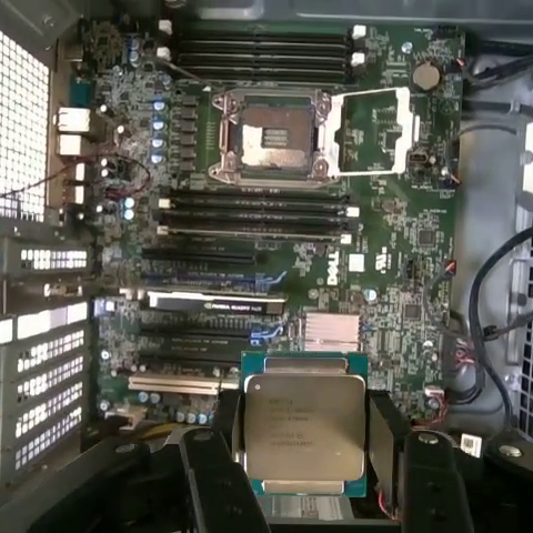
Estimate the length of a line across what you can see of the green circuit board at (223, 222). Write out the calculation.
Real size: about 28.6 cm
Edge pixels: (94, 221), (454, 224)
Apparent size = sqrt((454 - 94)^2 + (224 - 221)^2) = 360 px
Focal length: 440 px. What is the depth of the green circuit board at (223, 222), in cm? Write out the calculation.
Depth = focal length * real size / apparent size = 440 * 28.6 / 360 = 35.0 cm
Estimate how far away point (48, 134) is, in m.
0.314
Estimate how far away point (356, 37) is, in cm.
32.5
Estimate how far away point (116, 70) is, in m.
0.347
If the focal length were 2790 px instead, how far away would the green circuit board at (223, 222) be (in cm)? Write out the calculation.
Depth = focal length * real size / apparent size = 2790 * 28.6 / 360 = 221.7 cm
